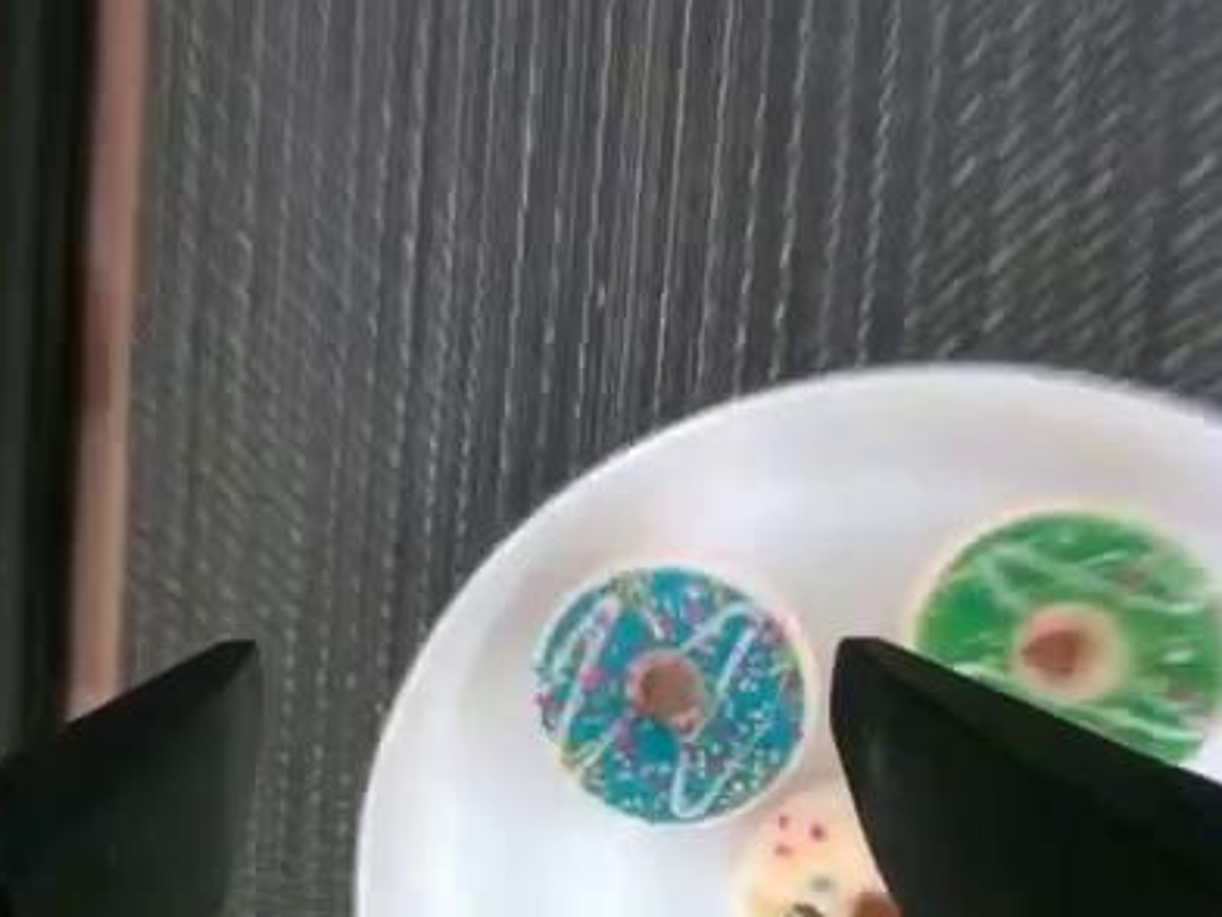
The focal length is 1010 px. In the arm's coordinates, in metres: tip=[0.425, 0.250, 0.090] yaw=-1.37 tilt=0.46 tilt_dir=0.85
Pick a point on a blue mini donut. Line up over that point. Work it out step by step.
Blue mini donut: pixel (681, 768)
Where the gripper would land: (628, 636)
Offset right in the picture ≈ 0.009 m
Offset up in the picture ≈ -0.022 m
Picture right, in the arm's axes = (cos(yaw), sin(yaw)) = (cos(-1.37), sin(-1.37)) = (0.199, -0.980)
Picture up, in the arm's axes = (-sin(yaw), cos(yaw)) = (0.980, 0.199)
Move = offset right × picture right + offset up × picture up = 0.009 × (0.199, -0.980) + (-0.022) × (0.980, 0.199) = (-0.020, -0.013) m
New position = tip + move = (0.425, 0.250) + (-0.020, -0.013) = (0.405, 0.237) m
Distance to move = √((-0.020)² + (-0.013)²) = 0.024 m
Lined up to begin with (within 0.02 m)? 0.024 ≥ 0.02, so no
